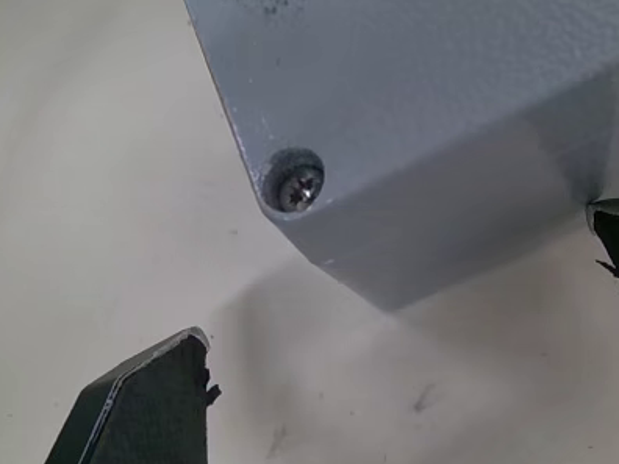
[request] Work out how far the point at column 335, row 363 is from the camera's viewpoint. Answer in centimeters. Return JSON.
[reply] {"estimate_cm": 11.9}
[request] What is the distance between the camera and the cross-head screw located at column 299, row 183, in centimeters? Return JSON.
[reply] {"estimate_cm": 6.8}
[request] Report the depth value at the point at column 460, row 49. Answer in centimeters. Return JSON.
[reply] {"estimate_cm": 6.6}
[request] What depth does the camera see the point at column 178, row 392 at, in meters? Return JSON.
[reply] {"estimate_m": 0.097}
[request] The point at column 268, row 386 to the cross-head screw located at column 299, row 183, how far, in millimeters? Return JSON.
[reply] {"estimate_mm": 65}
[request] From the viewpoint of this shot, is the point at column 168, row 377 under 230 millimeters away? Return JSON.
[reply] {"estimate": true}
